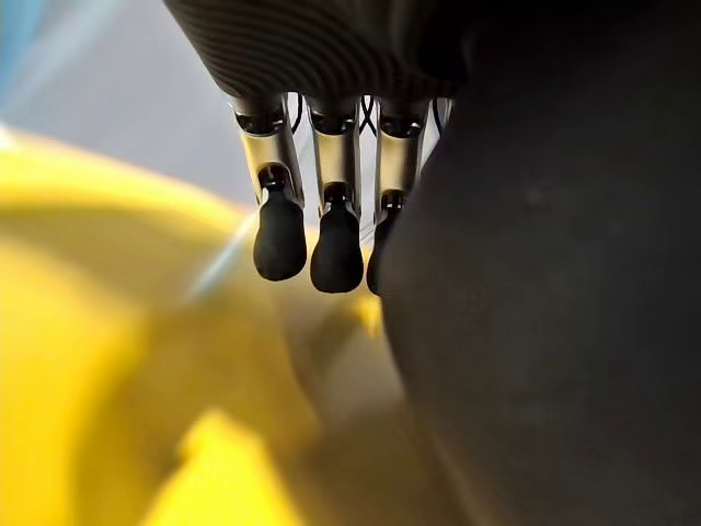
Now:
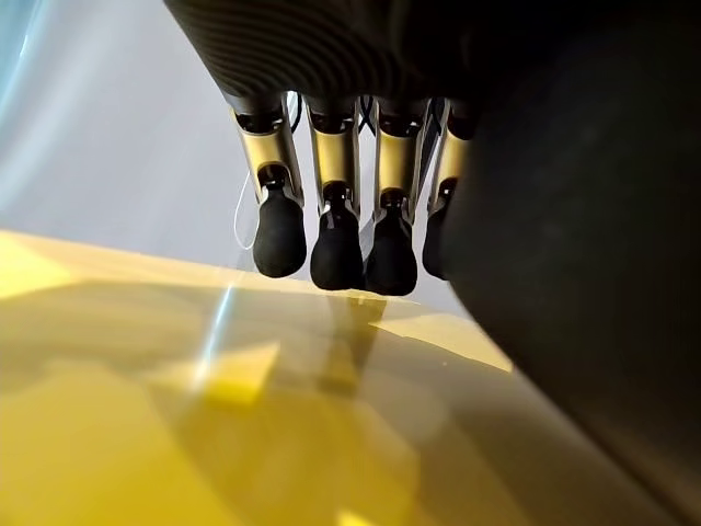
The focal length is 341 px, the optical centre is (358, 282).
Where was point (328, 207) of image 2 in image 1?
on the gripper
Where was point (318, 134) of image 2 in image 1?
on the gripper
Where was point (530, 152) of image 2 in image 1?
on the gripper
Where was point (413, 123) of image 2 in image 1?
on the gripper
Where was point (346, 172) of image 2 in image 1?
on the gripper
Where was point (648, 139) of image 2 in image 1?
on the gripper
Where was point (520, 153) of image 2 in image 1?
on the gripper
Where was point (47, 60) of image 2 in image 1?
out of view
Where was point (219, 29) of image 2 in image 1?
on the gripper
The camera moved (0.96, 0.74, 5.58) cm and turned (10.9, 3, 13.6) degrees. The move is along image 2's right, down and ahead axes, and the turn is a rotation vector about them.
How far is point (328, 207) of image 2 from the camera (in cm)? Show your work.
In image 1: it moves with the camera, so can't triangulate
Depth by eye ≈ 14.4 cm
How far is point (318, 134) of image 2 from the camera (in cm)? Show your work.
In image 1: it moves with the camera, so can't triangulate
Depth by eye ≈ 13.5 cm
